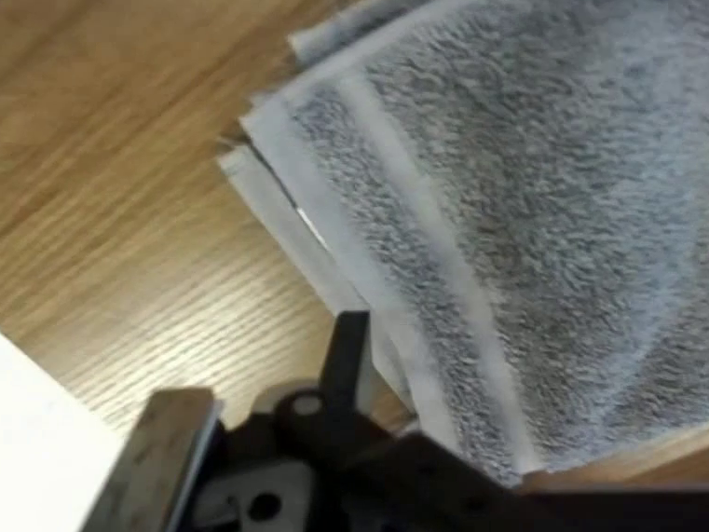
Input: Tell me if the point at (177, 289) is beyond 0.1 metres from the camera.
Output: Yes.
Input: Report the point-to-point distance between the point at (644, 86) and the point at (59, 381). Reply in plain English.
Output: The point at (644, 86) and the point at (59, 381) are 0.251 metres apart.
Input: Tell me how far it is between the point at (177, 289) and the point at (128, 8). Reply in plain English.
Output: Measured point to point, the point at (177, 289) and the point at (128, 8) are 0.099 metres apart.
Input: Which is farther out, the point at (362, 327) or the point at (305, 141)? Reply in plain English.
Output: Between the point at (362, 327) and the point at (305, 141), the greater distance from the camera belongs to the point at (305, 141).
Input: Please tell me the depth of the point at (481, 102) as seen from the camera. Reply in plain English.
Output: The distance from the camera to the point at (481, 102) is 0.184 metres.
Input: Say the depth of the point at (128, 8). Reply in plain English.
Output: Seen from the camera, the point at (128, 8) lies at a depth of 0.213 metres.
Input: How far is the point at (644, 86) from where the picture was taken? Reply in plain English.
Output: Along the camera's viewing axis, the point at (644, 86) is 0.171 metres out.
